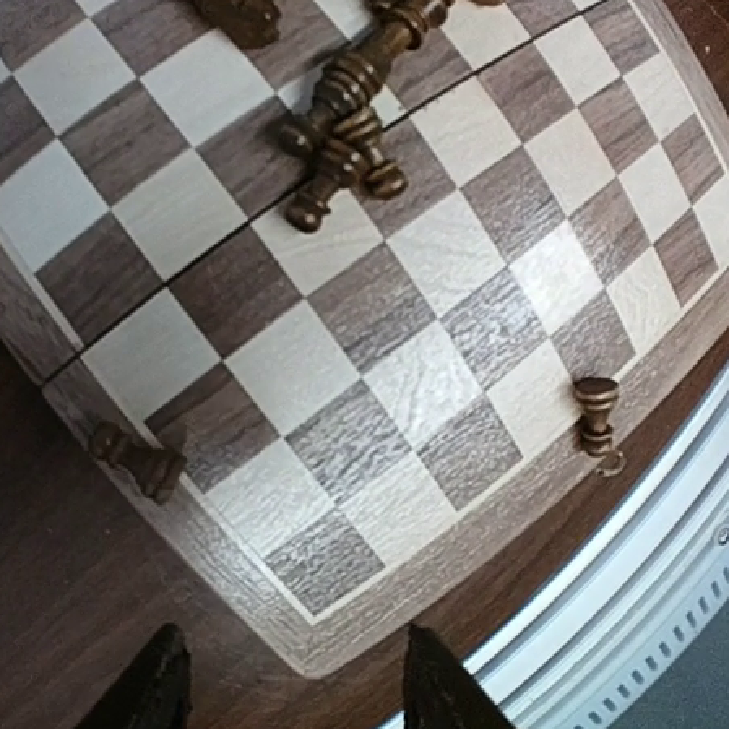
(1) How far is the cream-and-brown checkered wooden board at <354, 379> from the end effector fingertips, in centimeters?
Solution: 9.1
